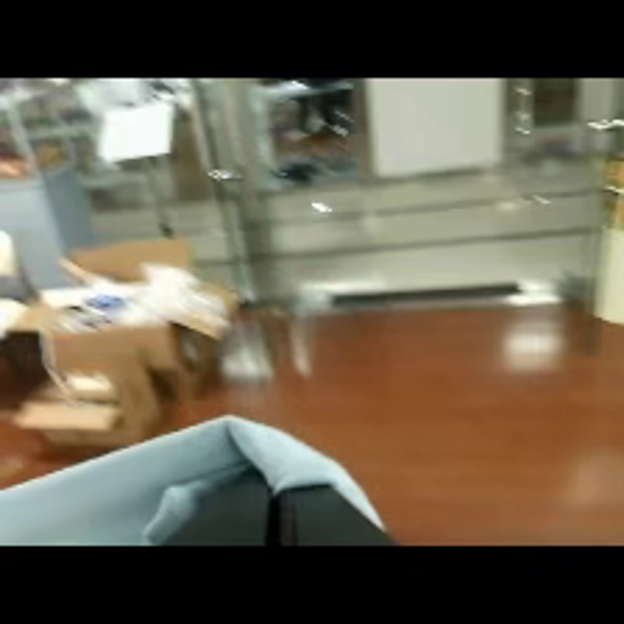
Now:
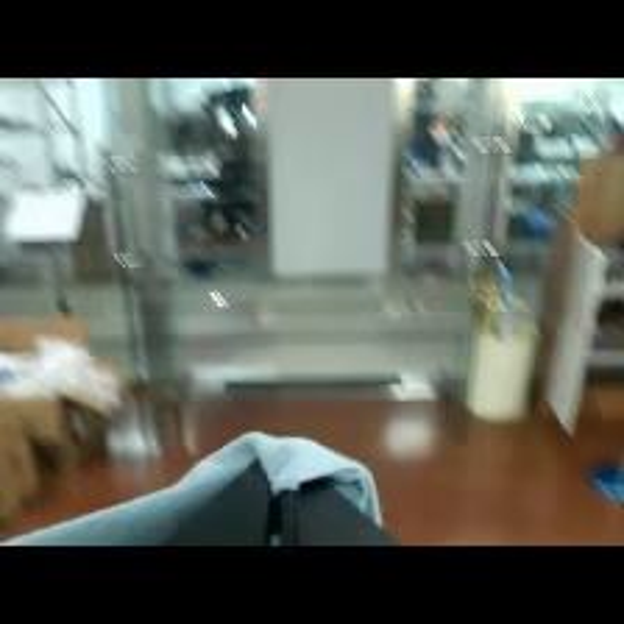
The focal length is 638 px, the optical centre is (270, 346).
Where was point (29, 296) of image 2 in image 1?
[133, 220]
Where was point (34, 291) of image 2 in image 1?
[138, 214]
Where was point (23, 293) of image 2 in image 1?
[128, 217]
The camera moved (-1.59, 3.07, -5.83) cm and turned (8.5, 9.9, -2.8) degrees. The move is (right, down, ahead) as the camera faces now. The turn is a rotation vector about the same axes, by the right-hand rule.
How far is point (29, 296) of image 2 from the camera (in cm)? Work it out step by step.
Match in image 1: (133, 220)
Lens distortion: small
With the camera's turn undone = (133, 220) rotated by (-8.5, -9.9, 2.8) degrees = (20, 303)
Parallax in x = 20 - 29 = -9 px, too small to triangulate
Depth ≈ 269.9 cm
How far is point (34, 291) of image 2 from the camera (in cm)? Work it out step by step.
Match in image 1: (138, 214)
Lens distortion: small
With the camera's turn undone = (138, 214) rotated by (-8.5, -9.9, 2.8) degrees = (26, 297)
Parallax in x = 26 - 34 = -8 px, too small to triangulate
Depth ≈ 269.2 cm
